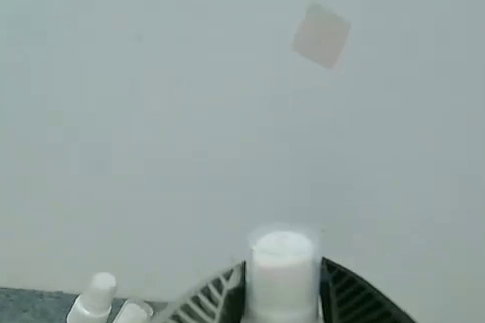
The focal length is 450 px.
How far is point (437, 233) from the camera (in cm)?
70.3
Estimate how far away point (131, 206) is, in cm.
51.4
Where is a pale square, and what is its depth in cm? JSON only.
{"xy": [320, 36], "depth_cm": 52.5}
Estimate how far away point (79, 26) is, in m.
0.44
